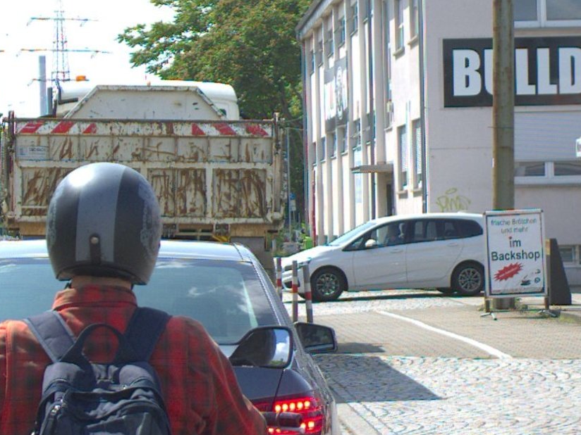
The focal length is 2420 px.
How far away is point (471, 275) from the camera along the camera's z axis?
153ft

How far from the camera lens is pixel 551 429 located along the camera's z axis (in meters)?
17.3

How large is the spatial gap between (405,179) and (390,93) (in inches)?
171

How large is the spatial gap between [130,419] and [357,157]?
6796cm

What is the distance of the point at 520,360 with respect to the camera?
79.8 feet

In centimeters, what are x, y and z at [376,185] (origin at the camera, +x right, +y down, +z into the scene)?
(241, -89, 6828)

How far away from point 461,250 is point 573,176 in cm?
454

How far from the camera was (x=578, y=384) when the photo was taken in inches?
839

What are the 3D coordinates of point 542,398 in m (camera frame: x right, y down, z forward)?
(2.08, 1.49, 20.05)

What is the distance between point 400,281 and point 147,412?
41.8 m

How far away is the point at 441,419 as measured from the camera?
724 inches

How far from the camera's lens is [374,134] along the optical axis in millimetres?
66311

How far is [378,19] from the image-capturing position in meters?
67.3

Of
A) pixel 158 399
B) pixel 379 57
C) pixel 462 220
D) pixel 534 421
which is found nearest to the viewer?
pixel 158 399

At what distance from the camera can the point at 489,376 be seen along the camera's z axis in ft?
75.0

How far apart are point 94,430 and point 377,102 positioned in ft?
207

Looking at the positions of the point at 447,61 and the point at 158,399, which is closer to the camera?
the point at 158,399

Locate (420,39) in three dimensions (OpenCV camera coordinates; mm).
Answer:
(2992, -4079, 56063)

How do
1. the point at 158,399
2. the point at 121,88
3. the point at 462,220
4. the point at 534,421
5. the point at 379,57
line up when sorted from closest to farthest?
1. the point at 158,399
2. the point at 534,421
3. the point at 121,88
4. the point at 462,220
5. the point at 379,57

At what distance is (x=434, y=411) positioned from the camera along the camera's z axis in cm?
1914

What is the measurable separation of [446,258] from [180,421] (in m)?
41.8

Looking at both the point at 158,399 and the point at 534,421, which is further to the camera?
the point at 534,421
